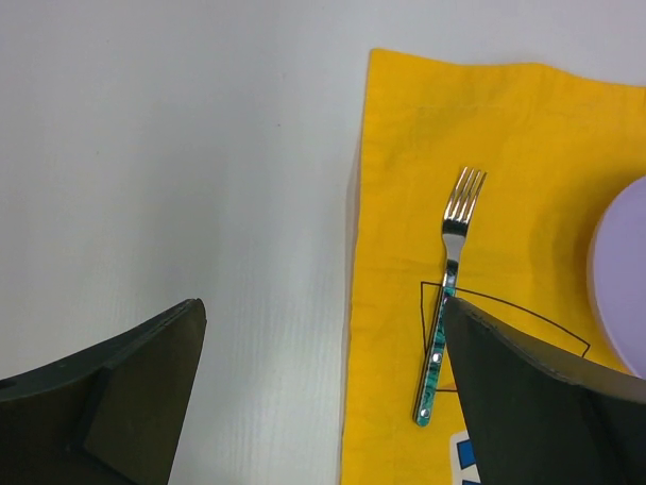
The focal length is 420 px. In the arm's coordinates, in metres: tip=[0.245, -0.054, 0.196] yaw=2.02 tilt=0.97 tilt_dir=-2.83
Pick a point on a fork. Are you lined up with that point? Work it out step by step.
Fork: at (449, 277)
Where the gripper would land, going straight down: (281, 299)
Error right in the image: about 0.139 m
Error up in the image: about 0.017 m
Image right, in the arm's axes = (cos(yaw), sin(yaw)) = (cos(2.02), sin(2.02)) = (-0.434, 0.901)
Image up, in the arm's axes = (-sin(yaw), cos(yaw)) = (-0.901, -0.434)
Move = error right * image right + error up * image up = 0.139 * (-0.434, 0.901) + 0.017 * (-0.901, -0.434) = (-0.076, 0.118) m
New position = tip + move = (0.245, -0.054) + (-0.076, 0.118) = (0.169, 0.064) m
Distance to move = sqrt((-0.076)^2 + 0.118^2) = 0.140 m
Lined up (within 0.02 m)? 0.140 >= 0.02, so no
